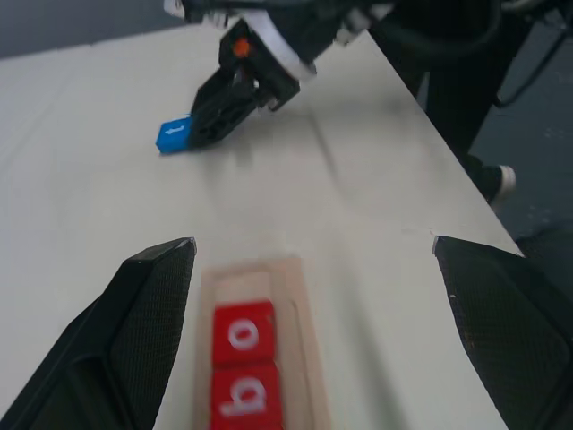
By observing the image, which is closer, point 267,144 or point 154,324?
point 154,324

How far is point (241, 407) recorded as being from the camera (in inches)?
5.57

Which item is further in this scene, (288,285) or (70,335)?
(288,285)

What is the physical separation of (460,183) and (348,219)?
8.2 cm

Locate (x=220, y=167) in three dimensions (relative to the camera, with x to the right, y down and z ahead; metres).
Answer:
(-0.052, -0.039, 0.279)

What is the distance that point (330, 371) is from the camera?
163 millimetres

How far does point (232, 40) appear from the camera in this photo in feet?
0.77

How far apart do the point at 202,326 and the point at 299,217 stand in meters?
0.09

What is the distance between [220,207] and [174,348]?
0.17 m

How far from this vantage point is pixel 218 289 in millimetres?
205

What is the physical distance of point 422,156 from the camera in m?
0.26

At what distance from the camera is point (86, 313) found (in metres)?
0.07

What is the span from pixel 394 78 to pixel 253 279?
0.825 ft

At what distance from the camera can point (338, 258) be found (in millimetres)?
207

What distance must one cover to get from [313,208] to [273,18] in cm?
12.0

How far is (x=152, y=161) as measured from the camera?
0.972 ft

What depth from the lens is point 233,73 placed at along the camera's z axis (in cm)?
24.7

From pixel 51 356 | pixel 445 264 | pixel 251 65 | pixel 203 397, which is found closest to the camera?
pixel 51 356

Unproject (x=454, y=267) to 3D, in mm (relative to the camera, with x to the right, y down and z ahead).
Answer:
(44, 13, 93)

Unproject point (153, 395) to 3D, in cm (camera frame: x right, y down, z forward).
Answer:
(-2.7, 3.6, 7.1)

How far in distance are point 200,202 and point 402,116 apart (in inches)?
7.13

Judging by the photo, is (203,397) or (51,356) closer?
(51,356)

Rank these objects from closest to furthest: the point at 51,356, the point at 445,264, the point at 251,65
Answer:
the point at 51,356, the point at 445,264, the point at 251,65
